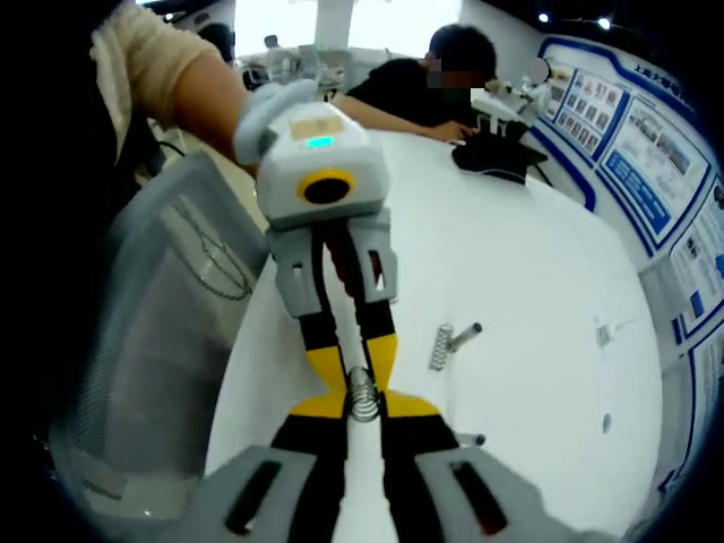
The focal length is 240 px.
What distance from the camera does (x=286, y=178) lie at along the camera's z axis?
0.097 metres

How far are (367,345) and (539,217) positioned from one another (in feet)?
1.743

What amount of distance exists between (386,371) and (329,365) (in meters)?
0.037

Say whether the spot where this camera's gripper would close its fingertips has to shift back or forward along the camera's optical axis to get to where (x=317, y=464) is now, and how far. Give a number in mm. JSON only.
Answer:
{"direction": "back", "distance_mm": 75}

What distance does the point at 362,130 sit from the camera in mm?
99

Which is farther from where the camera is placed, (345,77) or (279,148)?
(345,77)

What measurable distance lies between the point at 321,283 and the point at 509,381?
25.0 cm

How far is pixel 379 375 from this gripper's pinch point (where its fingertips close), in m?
0.021

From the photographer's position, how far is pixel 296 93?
96 mm

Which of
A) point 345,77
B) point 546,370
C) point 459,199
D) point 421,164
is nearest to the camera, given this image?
point 546,370

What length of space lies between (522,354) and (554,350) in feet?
0.252

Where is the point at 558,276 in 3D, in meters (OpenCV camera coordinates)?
(0.364, -0.006, 0.343)

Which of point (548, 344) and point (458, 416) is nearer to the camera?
point (458, 416)

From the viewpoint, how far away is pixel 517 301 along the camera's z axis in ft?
0.982

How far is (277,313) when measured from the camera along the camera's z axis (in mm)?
250

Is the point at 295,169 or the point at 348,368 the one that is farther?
the point at 348,368

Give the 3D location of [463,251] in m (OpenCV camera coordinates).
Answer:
(0.146, -0.042, 0.334)

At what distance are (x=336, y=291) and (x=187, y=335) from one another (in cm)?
18.9

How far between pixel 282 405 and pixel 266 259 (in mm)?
184

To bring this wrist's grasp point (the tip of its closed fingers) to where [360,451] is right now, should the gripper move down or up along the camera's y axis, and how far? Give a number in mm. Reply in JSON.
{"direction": "down", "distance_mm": 101}

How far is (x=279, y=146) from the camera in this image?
0.091m

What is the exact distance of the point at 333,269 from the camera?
0.947ft

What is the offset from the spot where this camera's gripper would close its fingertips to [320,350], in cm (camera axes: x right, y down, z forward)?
(-3.3, -1.7, 2.1)

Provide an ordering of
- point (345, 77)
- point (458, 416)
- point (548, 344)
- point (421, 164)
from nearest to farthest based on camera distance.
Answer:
point (458, 416), point (548, 344), point (421, 164), point (345, 77)

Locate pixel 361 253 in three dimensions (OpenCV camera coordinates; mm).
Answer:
(-3, -17, 152)

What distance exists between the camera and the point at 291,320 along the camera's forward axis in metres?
0.248

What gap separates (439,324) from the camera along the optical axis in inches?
10.50
